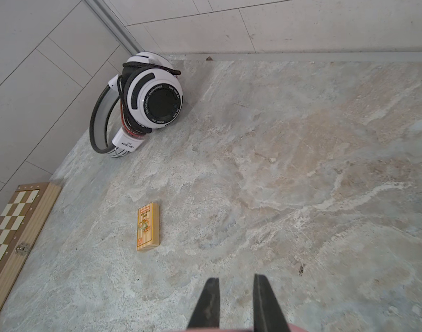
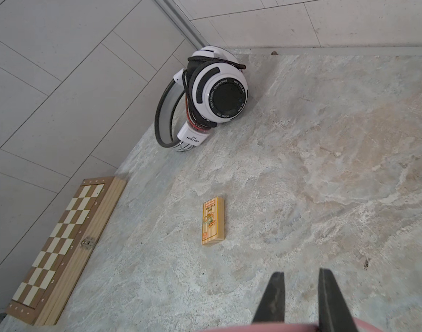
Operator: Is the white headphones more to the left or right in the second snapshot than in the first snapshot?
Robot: right
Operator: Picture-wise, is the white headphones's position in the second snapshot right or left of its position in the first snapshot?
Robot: right
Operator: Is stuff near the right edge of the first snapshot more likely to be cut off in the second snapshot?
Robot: yes
